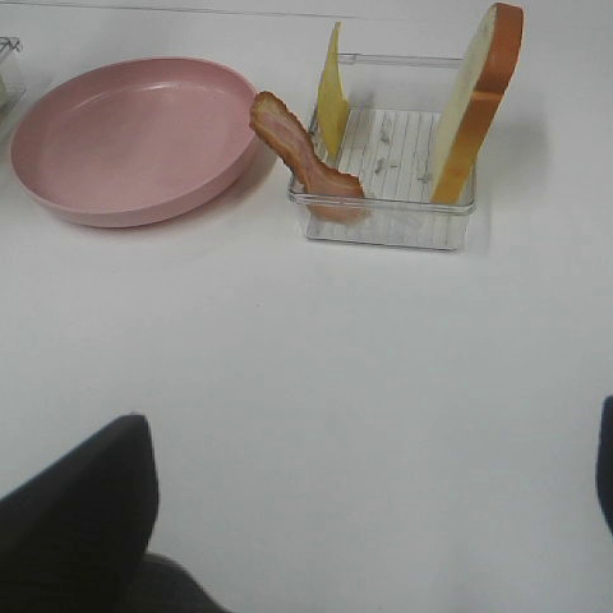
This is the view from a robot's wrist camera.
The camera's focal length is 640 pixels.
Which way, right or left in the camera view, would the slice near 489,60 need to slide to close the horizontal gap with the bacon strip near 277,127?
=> left
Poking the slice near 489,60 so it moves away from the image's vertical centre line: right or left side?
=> left
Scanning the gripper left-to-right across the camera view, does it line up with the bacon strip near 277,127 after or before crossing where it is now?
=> before
